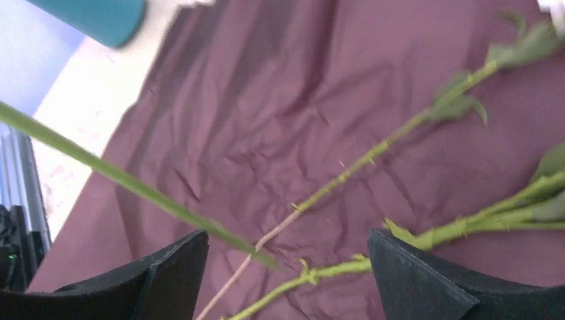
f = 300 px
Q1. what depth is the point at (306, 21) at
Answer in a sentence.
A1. The camera's distance to the point at (306, 21) comes out to 25.9 centimetres.

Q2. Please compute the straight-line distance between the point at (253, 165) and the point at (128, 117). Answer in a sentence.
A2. A straight line from the point at (253, 165) to the point at (128, 117) would be 21.2 centimetres long.

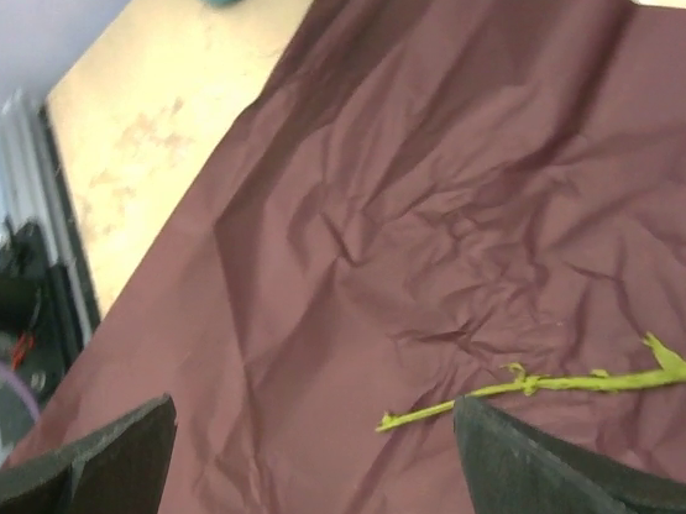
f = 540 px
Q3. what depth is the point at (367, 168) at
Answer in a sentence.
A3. The camera's distance to the point at (367, 168) comes out to 38.2 centimetres.

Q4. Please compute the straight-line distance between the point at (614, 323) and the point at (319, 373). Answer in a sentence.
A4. A straight line from the point at (614, 323) to the point at (319, 373) would be 18.6 centimetres long.

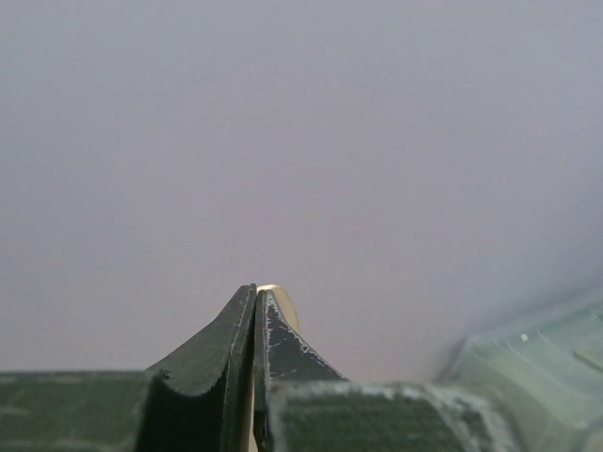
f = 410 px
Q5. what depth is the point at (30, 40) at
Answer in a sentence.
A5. The camera's distance to the point at (30, 40) comes out to 28.0 centimetres.

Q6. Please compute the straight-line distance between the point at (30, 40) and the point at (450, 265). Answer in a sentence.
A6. A straight line from the point at (30, 40) to the point at (450, 265) would be 56.2 centimetres long.

